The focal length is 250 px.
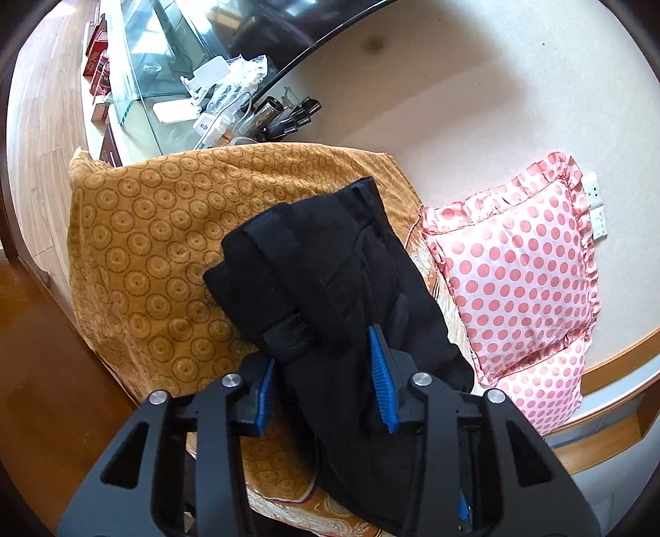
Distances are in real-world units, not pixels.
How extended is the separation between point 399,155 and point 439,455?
634 mm

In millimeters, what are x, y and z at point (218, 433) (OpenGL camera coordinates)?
(-30, -44, -53)

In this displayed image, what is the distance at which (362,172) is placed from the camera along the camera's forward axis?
1.015 ft

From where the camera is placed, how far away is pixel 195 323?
9.4 centimetres

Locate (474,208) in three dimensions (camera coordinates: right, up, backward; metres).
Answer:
(0.318, 0.133, -0.480)

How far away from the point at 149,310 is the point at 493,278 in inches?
21.73

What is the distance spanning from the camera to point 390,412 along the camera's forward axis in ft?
0.22

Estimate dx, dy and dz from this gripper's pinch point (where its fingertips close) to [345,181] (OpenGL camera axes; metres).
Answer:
(0.018, 0.129, -0.130)

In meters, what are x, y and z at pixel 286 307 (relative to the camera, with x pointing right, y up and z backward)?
(-0.017, -0.015, -0.097)

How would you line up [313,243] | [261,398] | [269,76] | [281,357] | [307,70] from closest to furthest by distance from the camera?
1. [261,398]
2. [281,357]
3. [313,243]
4. [269,76]
5. [307,70]

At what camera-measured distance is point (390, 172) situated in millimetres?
432

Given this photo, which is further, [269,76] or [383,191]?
[269,76]

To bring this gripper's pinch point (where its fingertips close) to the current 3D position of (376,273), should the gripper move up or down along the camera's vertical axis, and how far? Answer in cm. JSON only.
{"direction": "up", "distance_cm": 3.2}

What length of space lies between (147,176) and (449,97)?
0.63 meters

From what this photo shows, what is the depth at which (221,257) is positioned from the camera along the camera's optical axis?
4.55 inches

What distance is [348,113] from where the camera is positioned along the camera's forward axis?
56.8 cm

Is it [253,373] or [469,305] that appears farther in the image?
[469,305]

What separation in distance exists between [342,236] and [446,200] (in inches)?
20.64

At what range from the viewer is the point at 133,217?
0.271ft

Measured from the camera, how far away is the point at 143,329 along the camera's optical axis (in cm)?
7.7

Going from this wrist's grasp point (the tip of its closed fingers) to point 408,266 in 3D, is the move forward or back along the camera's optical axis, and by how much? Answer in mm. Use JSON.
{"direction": "forward", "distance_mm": 109}

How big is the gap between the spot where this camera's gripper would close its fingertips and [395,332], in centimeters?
6.2

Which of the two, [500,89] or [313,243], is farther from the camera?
[500,89]

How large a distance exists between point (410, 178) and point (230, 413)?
62.7cm

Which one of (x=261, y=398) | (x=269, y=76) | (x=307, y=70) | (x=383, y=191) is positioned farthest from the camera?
(x=307, y=70)

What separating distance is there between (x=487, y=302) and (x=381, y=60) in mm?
629

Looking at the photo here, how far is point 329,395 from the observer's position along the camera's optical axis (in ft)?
0.32
